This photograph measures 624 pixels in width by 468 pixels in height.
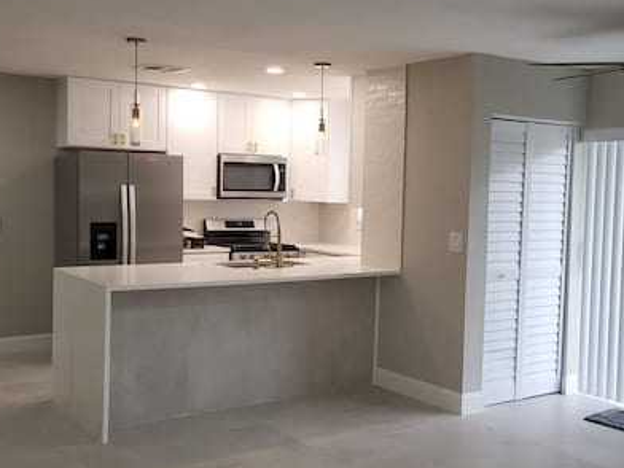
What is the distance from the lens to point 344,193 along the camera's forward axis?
7656 millimetres

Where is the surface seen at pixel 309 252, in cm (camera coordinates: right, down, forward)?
(-2, 18, 775)

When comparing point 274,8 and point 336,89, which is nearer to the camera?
point 274,8

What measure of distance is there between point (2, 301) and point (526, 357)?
430 centimetres

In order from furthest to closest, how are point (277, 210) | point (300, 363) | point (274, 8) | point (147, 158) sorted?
point (277, 210) → point (147, 158) → point (300, 363) → point (274, 8)

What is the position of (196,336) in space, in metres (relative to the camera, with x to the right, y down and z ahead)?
(-0.74, 0.66, 5.10)

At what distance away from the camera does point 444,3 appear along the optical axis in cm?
372

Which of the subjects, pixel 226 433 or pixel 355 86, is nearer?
pixel 226 433

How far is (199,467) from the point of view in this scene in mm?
4150

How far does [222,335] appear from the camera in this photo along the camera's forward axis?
5206 mm

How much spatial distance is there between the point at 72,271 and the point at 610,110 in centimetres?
381

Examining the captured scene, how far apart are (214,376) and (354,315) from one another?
46.4 inches

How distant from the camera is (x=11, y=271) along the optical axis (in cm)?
677

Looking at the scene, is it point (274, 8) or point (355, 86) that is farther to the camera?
point (355, 86)

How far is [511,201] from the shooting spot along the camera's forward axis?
5.41m

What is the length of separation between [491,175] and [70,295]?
2826 millimetres

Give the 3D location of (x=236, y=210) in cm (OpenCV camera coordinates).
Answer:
(-77, -24, 815)

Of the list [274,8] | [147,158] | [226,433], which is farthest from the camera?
[147,158]

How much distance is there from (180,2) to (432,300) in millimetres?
2658

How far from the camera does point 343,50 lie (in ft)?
16.5

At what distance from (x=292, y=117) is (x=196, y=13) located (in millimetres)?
3790

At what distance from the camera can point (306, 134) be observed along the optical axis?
25.6ft

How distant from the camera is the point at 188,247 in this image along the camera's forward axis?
24.3ft
